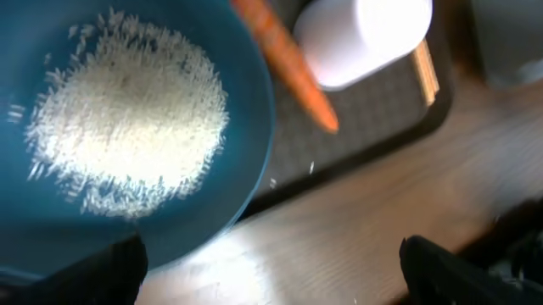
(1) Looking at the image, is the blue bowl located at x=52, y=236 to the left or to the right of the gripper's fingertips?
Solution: left
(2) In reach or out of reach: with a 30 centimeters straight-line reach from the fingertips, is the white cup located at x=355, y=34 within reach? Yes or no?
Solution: yes
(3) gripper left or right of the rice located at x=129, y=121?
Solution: right
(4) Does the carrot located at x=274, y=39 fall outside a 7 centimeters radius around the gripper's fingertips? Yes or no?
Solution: yes
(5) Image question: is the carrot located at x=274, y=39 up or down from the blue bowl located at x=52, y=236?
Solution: up
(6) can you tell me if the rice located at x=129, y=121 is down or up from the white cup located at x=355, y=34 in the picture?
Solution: down
